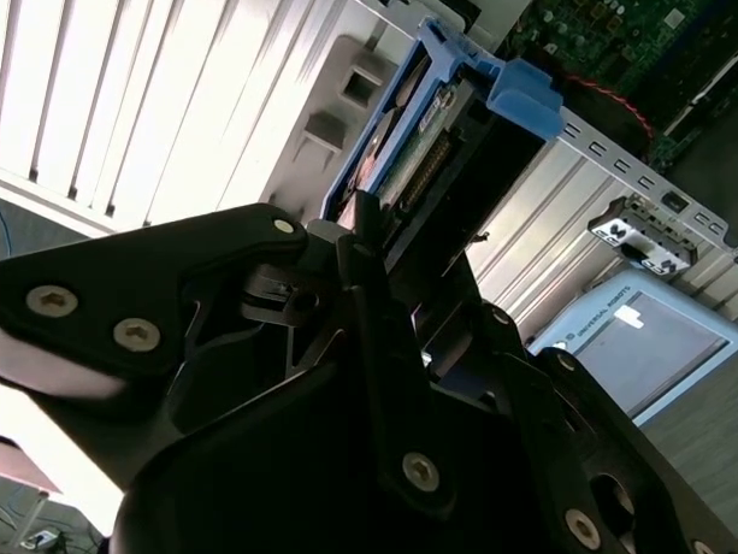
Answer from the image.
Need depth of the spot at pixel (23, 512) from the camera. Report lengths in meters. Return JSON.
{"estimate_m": 2.196}

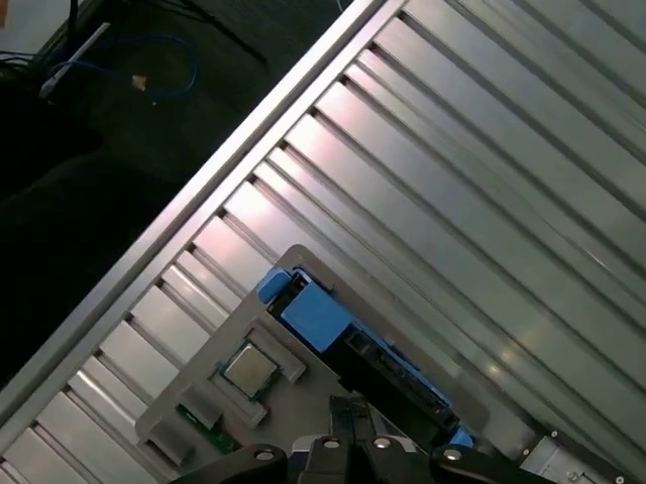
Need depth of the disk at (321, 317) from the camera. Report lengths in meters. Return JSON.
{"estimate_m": 0.180}

